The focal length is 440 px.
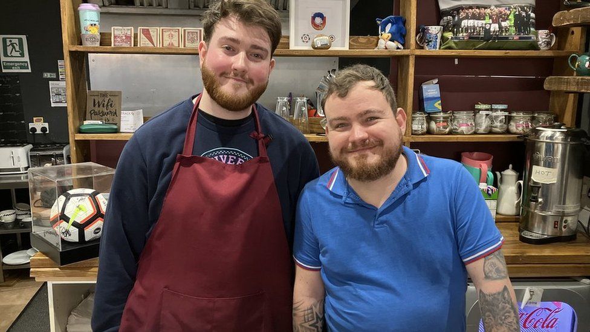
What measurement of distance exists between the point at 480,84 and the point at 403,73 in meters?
0.63

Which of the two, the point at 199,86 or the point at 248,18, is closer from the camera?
the point at 248,18

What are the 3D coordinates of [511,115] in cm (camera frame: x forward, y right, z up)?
(273, 134, 31)

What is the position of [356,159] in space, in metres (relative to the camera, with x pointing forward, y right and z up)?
(1.34, 0.19, 0.02)

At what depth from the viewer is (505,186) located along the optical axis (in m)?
2.73

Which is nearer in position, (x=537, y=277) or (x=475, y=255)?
(x=475, y=255)

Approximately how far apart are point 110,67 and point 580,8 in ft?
10.5

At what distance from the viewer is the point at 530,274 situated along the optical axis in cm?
221

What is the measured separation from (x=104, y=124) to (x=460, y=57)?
7.42ft

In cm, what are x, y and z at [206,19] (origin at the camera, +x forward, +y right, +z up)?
(141, -28, 47)

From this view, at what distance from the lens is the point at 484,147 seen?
2982 mm

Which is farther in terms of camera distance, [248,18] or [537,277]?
[537,277]

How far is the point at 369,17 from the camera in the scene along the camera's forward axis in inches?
145

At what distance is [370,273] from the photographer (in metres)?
1.34

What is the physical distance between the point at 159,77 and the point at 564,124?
296 centimetres

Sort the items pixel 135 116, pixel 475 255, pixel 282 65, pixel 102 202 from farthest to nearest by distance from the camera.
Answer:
pixel 282 65 > pixel 135 116 > pixel 102 202 > pixel 475 255

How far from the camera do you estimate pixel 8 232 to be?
3.96 meters

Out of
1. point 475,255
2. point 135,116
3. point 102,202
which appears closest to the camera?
point 475,255

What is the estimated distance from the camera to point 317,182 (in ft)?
4.91

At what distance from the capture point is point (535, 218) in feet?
7.82

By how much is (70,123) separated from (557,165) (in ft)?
8.84

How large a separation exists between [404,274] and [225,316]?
57 cm

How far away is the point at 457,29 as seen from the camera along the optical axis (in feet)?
8.61
